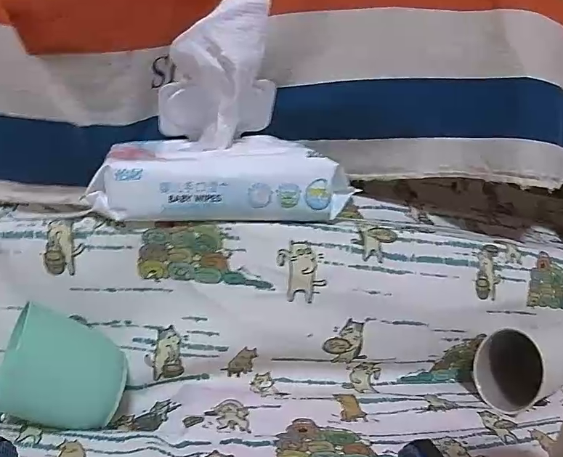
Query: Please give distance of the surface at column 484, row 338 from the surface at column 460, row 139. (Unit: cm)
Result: 20.9 cm.
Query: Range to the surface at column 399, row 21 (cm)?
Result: 42.2 cm.
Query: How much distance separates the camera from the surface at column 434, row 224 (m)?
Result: 0.497 m.
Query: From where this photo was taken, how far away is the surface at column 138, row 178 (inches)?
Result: 12.9 in.
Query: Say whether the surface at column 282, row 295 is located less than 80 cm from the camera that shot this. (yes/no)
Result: Yes.
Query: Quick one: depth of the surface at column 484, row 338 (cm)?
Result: 42.6 cm.
